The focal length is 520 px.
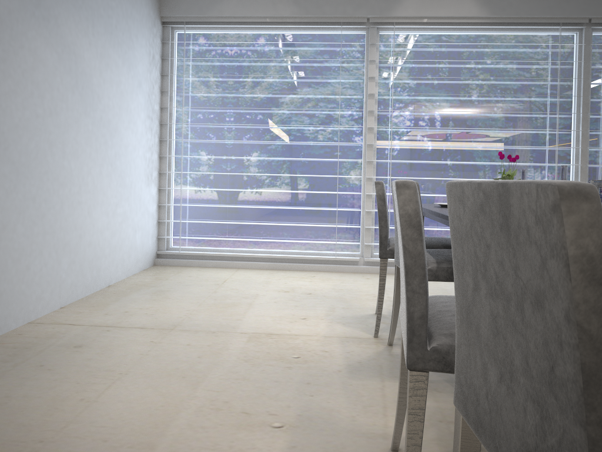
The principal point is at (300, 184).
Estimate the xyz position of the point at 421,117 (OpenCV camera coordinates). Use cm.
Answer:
(102, -58, 442)

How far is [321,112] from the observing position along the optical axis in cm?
448

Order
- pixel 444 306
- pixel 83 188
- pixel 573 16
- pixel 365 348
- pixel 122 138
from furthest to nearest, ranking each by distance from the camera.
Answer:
pixel 573 16
pixel 122 138
pixel 83 188
pixel 365 348
pixel 444 306

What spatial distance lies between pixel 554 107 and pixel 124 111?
345 centimetres

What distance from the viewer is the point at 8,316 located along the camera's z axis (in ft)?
8.10

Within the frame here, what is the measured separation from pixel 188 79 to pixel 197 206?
1.12 meters

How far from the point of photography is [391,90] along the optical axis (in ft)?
14.6

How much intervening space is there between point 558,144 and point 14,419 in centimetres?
411

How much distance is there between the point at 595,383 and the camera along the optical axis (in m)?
0.48

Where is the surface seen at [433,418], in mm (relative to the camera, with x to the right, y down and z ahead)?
(425, 749, 1668)

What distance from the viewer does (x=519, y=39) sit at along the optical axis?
172 inches

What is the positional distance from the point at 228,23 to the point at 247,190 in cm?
144

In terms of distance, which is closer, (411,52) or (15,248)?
(15,248)

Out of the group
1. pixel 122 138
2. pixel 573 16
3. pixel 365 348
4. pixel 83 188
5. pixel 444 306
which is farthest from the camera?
pixel 573 16

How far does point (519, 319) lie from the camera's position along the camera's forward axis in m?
0.61

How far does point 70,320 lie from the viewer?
269 cm

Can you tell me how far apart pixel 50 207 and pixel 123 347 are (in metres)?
0.98

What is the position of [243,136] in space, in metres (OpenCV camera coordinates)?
(-0.50, -0.42, 4.54)

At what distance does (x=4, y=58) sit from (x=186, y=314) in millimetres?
1558

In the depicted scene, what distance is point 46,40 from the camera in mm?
2731

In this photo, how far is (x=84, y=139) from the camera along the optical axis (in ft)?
10.4

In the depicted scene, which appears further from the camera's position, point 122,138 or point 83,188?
point 122,138

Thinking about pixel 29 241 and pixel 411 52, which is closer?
pixel 29 241
